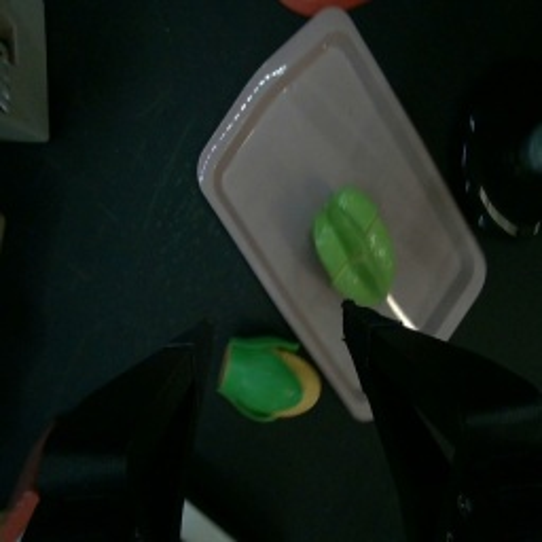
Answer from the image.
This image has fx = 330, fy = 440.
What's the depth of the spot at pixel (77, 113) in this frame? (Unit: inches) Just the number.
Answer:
9.8
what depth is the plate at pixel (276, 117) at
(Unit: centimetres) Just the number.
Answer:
26.0
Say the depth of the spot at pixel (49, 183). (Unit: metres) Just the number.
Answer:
0.253
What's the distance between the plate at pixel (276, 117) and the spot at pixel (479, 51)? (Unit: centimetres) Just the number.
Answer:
17.5
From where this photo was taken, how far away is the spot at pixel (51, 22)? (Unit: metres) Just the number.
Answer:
0.240
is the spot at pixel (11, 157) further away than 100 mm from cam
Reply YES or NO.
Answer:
YES
